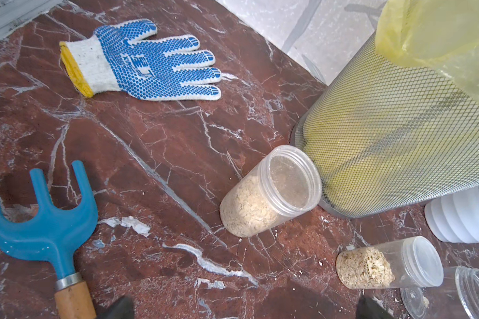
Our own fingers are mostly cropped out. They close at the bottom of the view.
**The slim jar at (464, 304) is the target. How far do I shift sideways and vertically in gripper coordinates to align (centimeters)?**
Right: 31.2 cm and down: 19.7 cm

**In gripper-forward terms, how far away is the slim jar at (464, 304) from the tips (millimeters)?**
145 mm

